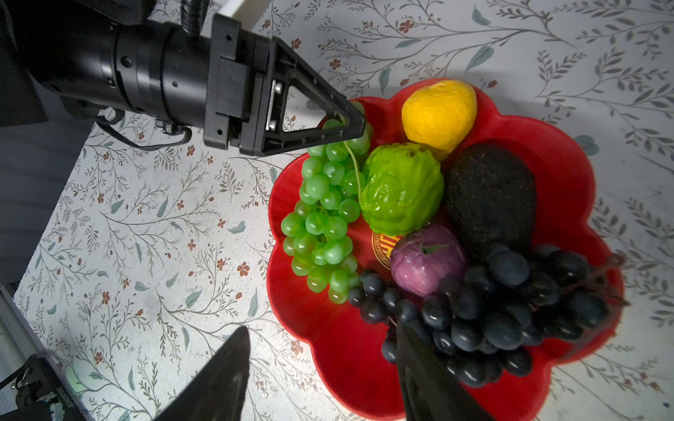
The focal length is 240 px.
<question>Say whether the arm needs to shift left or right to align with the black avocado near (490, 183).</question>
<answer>right</answer>
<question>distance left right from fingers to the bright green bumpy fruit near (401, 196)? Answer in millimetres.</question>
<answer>59 to the right</answer>
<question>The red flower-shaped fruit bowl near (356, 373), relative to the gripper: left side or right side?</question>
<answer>right</answer>
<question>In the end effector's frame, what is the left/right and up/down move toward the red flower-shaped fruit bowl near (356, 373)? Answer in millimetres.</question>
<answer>26 to the right, then 106 down</answer>
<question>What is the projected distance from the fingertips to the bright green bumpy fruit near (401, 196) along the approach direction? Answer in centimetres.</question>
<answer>9.8</answer>
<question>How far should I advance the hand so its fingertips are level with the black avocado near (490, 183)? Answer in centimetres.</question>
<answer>8.9</answer>
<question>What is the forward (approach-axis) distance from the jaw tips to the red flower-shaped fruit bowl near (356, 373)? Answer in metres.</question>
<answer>0.048</answer>
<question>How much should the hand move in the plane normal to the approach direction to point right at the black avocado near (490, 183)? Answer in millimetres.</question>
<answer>115 to the right, then 27 up</answer>
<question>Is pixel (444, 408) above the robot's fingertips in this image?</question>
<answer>no</answer>
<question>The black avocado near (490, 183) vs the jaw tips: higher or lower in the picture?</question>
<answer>higher</answer>
